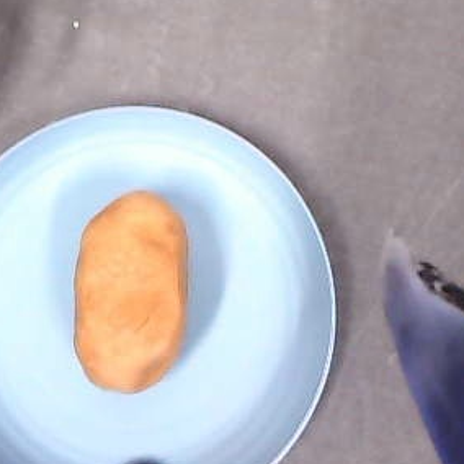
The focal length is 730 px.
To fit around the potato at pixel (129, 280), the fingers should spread 1.9 in.
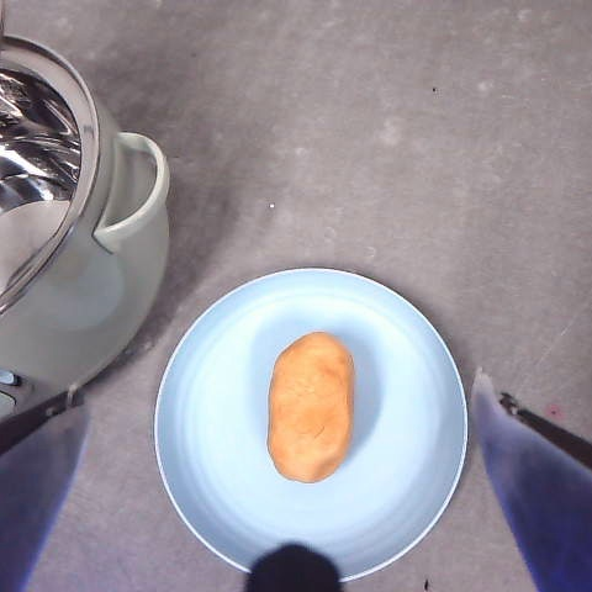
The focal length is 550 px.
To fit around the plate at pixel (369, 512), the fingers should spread 7.8 in.
